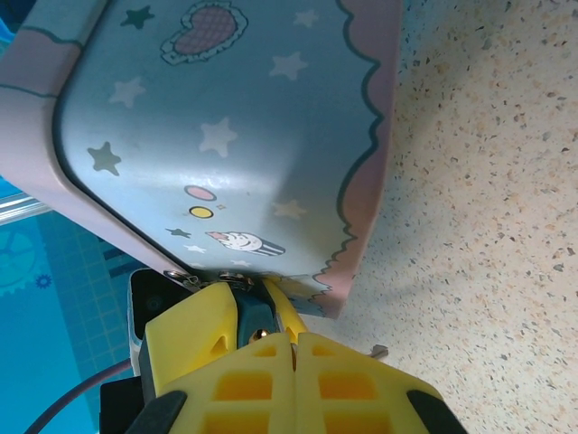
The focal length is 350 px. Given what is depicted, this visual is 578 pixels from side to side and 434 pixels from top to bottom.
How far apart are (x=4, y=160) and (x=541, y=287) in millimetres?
192

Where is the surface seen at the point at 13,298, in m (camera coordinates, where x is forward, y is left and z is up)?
(0.717, 0.569, -0.160)

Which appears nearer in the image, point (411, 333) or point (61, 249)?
point (411, 333)

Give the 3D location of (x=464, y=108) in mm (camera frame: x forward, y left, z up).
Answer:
(160, -79, 51)

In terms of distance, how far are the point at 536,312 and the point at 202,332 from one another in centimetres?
14.9

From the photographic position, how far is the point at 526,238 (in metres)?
0.152

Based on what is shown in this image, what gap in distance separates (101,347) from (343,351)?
0.788 m

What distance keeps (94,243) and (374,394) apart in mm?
846

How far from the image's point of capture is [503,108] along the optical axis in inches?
5.62

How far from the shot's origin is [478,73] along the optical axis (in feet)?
0.484

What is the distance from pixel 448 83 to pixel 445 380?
0.200 m

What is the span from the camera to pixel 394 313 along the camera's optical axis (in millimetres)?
285

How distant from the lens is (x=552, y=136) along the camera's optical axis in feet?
0.424

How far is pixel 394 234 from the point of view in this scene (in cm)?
24.7

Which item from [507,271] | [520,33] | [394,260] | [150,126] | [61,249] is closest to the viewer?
[150,126]

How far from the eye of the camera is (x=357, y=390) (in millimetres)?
73

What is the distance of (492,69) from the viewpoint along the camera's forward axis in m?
0.141

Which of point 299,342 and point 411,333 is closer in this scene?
point 299,342

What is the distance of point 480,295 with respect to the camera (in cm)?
18.9

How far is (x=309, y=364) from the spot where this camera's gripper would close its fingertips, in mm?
21

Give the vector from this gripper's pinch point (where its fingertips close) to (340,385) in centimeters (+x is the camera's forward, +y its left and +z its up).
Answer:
(-2.0, -0.9, 0.1)

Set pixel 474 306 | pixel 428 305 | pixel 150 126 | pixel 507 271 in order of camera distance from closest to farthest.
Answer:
1. pixel 150 126
2. pixel 507 271
3. pixel 474 306
4. pixel 428 305

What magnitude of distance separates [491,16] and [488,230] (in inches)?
3.64

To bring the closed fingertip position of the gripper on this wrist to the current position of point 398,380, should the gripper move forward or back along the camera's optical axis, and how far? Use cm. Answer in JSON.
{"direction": "back", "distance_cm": 2.6}

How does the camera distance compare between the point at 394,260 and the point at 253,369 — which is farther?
the point at 394,260

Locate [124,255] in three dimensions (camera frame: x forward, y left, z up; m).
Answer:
(0.784, 0.370, -0.077)

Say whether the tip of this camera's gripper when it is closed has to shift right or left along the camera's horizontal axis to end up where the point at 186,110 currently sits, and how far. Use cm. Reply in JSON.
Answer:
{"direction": "left", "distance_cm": 2.0}
